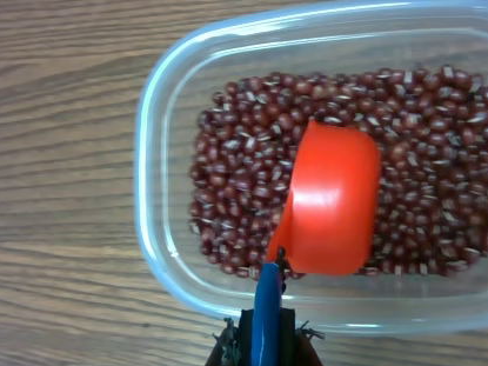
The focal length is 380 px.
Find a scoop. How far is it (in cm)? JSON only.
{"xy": [322, 234], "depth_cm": 13.5}
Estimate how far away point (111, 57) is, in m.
0.240
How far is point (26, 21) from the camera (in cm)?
25.3
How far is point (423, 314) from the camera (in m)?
0.133
